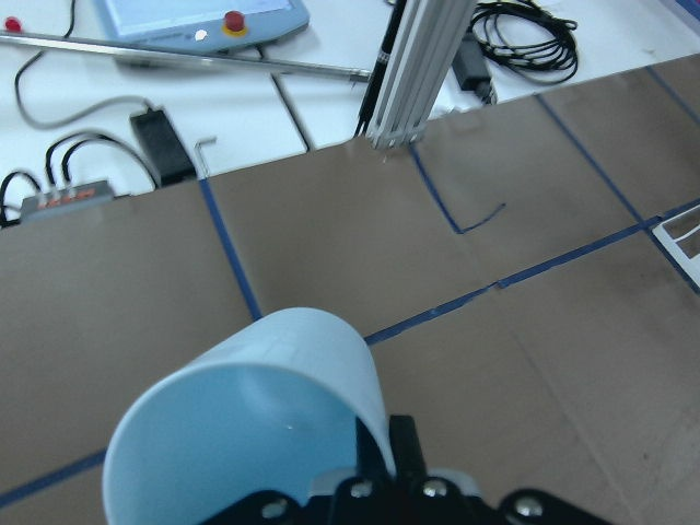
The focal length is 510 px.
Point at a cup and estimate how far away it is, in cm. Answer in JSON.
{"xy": [256, 416], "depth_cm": 21.3}
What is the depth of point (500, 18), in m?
1.057
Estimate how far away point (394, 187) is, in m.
0.645
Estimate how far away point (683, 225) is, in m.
0.694
